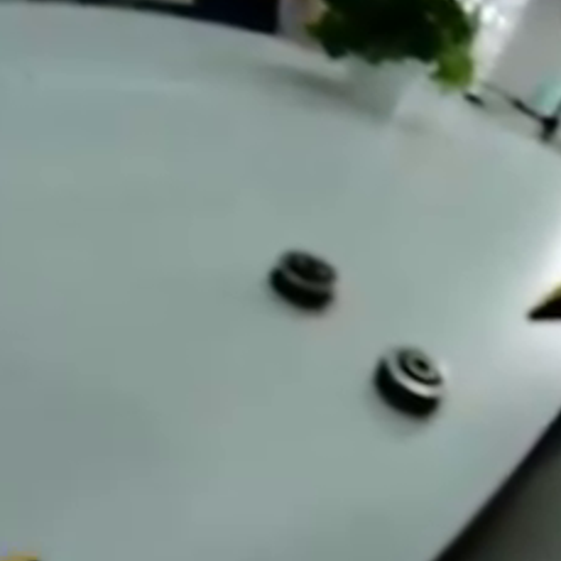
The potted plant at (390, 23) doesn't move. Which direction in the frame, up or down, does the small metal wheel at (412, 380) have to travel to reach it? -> Up.
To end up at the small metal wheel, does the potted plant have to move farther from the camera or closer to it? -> Closer.
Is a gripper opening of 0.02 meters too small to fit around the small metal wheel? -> Yes.
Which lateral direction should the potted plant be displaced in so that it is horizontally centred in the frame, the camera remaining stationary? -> Left.
